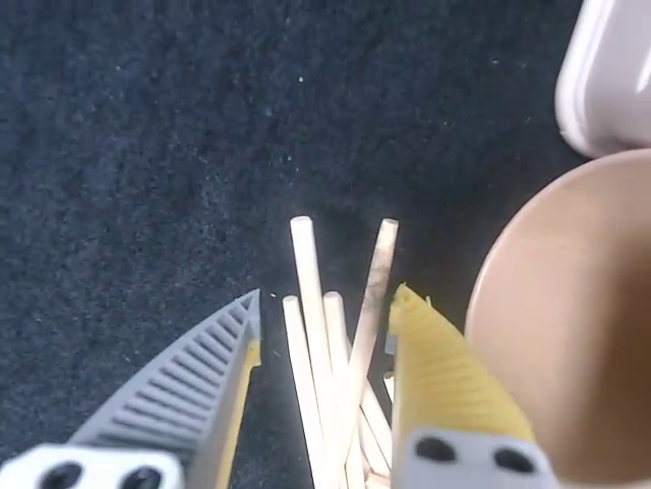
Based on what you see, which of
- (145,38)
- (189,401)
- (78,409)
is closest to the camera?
(189,401)

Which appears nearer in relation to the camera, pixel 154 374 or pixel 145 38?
pixel 154 374

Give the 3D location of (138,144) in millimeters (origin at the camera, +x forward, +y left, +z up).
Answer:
(124, 50, 27)

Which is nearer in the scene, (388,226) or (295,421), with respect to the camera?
(388,226)

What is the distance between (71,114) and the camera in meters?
0.121

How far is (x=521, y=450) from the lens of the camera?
3.07 inches

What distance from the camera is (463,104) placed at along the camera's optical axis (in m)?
0.126

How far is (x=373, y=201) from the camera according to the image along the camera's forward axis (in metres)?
0.133

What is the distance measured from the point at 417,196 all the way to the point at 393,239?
0.048 feet

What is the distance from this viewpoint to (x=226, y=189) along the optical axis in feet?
0.426

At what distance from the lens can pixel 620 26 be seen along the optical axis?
0.116 meters

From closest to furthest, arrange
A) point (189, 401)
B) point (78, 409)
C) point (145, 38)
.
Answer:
point (189, 401), point (145, 38), point (78, 409)

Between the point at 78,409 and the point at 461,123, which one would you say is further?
the point at 78,409

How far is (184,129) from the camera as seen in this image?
124 millimetres

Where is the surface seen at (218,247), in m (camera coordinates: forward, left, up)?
(0.135, 0.031, -0.001)

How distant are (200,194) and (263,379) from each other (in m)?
0.064

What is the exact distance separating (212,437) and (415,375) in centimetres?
4.3

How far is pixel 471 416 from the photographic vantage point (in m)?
0.088

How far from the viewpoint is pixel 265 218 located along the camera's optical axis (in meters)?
0.133

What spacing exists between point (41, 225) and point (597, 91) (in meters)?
0.157

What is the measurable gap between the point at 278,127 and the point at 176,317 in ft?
0.215

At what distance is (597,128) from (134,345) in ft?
0.487

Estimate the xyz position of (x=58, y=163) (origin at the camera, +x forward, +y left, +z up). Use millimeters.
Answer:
(125, 72, 22)
